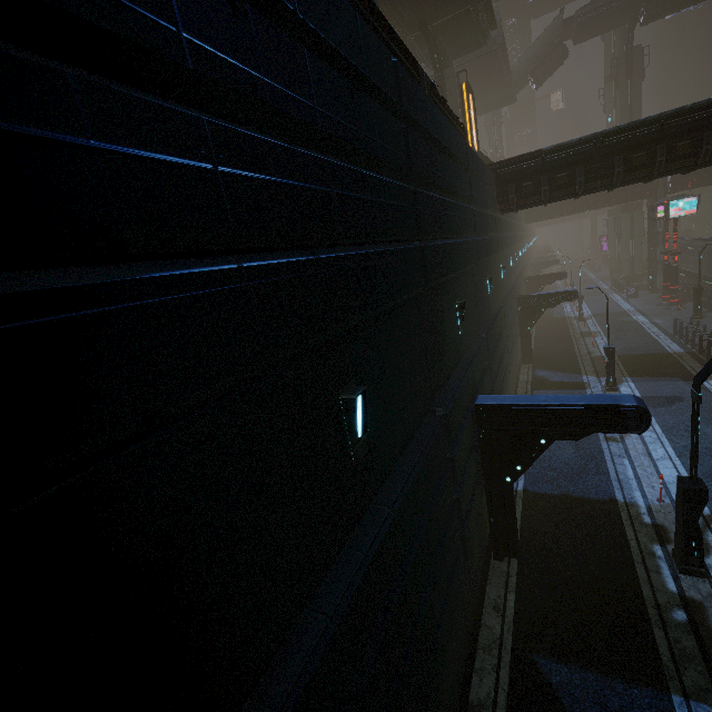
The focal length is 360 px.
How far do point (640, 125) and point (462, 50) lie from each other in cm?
1965

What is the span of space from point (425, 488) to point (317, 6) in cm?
608

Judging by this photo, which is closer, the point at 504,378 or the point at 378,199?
the point at 378,199

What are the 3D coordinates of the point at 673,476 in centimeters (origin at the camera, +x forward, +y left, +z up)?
(1221, -1089, -414)

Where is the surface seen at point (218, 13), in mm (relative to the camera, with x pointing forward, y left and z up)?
(2400, 926, 2307)

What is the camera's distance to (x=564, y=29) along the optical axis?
40.1 m

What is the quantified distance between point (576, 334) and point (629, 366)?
9.10 m

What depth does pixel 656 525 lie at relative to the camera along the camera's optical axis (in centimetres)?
1048

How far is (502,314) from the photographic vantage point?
16.3 meters

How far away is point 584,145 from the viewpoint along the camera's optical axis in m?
15.5

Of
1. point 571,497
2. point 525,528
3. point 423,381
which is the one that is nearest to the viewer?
point 423,381

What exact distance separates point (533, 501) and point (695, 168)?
14.5 meters

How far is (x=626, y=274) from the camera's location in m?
47.4

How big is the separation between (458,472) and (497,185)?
572 inches

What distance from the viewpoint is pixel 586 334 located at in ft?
97.3

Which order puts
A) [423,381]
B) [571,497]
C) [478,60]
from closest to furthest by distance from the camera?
1. [423,381]
2. [571,497]
3. [478,60]

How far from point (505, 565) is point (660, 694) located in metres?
3.71

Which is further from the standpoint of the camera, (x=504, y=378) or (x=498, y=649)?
(x=504, y=378)

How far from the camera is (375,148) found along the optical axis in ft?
15.1

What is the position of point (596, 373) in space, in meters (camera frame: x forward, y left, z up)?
(21.80, -14.75, -1.06)

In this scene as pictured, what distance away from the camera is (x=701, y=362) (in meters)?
20.4

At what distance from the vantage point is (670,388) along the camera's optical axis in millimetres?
18125

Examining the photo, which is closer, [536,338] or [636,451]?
[636,451]
